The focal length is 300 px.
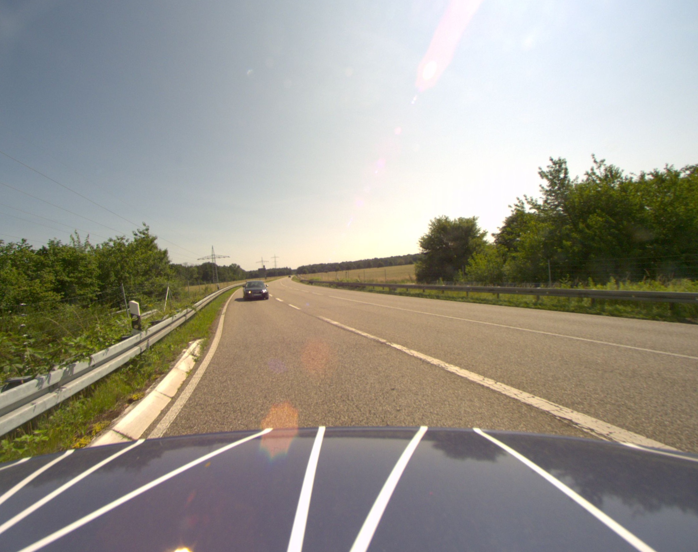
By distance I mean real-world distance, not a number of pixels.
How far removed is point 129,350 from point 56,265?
38.1ft

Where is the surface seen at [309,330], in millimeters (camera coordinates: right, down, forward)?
(-1311, 1728, 9517)

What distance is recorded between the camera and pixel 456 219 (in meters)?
30.8

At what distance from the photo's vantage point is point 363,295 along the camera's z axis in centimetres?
2500

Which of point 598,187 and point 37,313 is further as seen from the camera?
point 598,187

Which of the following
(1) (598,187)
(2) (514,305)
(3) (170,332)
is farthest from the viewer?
(1) (598,187)

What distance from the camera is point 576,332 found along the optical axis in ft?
28.8

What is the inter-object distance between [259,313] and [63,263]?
7.82m

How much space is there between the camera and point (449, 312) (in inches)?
534

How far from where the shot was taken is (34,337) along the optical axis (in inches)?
286

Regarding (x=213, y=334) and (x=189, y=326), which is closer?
(x=213, y=334)

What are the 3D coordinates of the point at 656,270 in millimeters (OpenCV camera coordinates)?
(14681, -259, 15984)

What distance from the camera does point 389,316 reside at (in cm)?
1253

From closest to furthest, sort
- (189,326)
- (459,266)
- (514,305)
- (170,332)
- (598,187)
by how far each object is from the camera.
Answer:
1. (170,332)
2. (189,326)
3. (514,305)
4. (598,187)
5. (459,266)

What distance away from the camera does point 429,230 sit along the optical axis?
113 ft

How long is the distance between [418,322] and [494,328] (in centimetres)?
239

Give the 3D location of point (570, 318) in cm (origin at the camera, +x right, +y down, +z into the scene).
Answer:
(764, 148, 1133)

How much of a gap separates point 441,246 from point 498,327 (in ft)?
73.3

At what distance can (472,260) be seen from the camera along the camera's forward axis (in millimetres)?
30063

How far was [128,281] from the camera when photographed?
17665 millimetres

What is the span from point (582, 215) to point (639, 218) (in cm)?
280

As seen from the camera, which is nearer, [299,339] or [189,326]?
[299,339]

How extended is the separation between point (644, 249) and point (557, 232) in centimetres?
404
